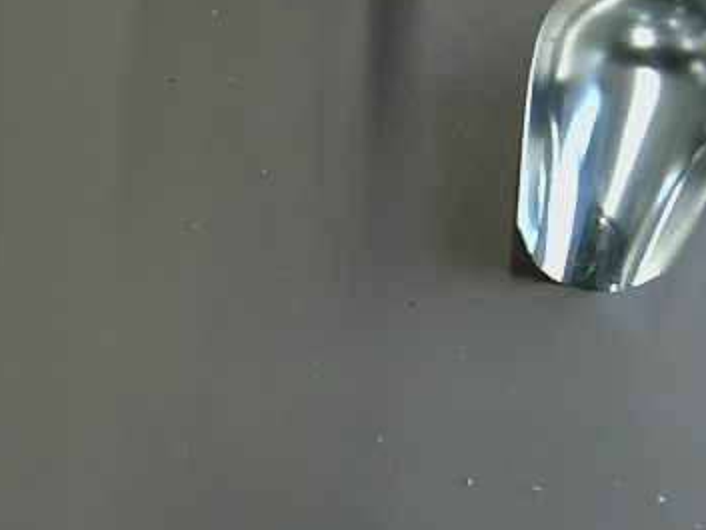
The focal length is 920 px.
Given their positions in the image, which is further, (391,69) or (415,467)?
(391,69)

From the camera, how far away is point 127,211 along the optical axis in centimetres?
45.2

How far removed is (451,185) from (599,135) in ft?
0.23

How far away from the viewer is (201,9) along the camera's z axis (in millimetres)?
481

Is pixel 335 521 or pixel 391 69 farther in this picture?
pixel 391 69

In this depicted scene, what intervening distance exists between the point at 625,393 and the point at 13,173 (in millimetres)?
313

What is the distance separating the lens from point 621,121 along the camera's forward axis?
433 mm

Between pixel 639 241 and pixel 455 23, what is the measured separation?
0.471ft

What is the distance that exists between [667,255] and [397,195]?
12.4 cm

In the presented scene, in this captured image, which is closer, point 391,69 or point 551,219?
point 551,219

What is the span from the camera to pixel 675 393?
41.9cm

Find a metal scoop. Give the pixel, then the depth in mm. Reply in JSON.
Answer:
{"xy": [631, 141], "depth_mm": 430}

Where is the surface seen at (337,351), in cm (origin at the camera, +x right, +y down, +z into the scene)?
(-0.8, 4.0, 42.9)

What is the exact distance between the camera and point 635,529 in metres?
0.40

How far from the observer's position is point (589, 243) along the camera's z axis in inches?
16.66

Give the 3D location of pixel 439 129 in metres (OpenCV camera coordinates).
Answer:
(0.041, -0.066, 0.457)

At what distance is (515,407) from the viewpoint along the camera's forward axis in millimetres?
420

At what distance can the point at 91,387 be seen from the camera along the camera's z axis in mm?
428
